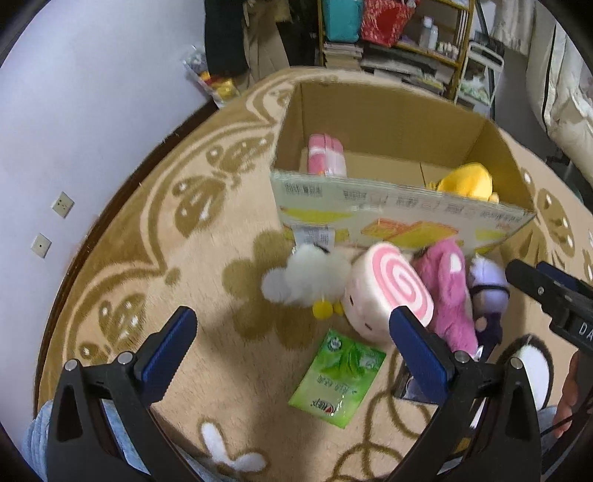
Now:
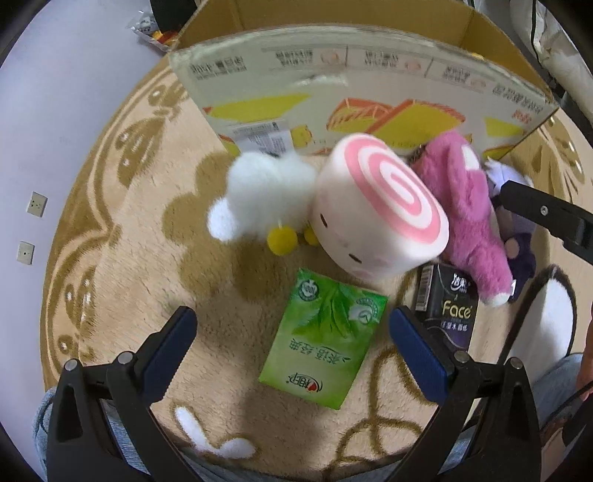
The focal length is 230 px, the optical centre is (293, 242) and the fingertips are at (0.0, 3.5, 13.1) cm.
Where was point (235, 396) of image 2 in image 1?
[261, 417]
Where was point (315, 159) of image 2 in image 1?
[348, 251]
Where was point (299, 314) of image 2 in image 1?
[327, 359]
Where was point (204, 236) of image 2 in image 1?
[257, 295]
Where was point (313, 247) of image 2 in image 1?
[340, 316]
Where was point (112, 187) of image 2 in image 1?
[168, 229]
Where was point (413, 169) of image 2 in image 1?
[415, 269]
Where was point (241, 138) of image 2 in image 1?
[298, 228]
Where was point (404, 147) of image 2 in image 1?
[412, 247]
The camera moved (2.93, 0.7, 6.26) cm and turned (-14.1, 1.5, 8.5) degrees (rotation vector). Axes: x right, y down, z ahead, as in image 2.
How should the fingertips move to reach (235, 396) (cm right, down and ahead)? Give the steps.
Match in image 1: (261, 417)
Lens distortion: too large to triangulate
Estimated depth ≈ 13.6 cm
Right of the camera ≈ -4.2 cm
Down from the camera ≈ 11.3 cm
Offset = (right, down, depth) - fingertips = (-4.2, 11.3, 13.6) - (0.0, 3.5, 13.1) = (-4.2, 7.8, 0.5) cm
Between the fingers? no
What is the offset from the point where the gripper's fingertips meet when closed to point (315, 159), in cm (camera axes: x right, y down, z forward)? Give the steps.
Match in image 1: (348, 251)
Lens distortion: too large to triangulate
Estimated depth ≈ 16.8 cm
Right of the camera ≈ 1.7 cm
Down from the camera ≈ -6.4 cm
Offset = (right, down, depth) - fingertips = (1.7, -6.4, 16.8) - (0.0, 3.5, 13.1) = (1.7, -9.9, 3.7) cm
Between the fingers? no
